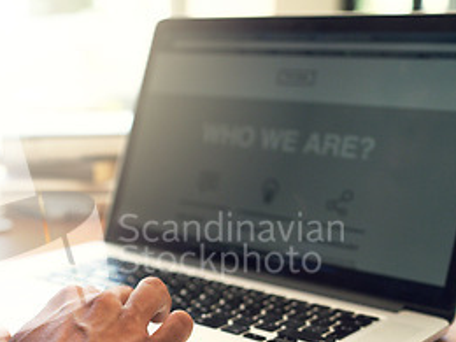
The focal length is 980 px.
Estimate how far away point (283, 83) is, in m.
0.876
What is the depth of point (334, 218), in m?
0.823
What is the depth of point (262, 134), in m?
0.882
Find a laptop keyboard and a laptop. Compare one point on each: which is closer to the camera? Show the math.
Laptop keyboard: pixel (234, 307), depth ~ 75.7 cm
Laptop: pixel (283, 202), depth ~ 85.7 cm
Compare the depths: 75.7 < 85.7
Answer: laptop keyboard
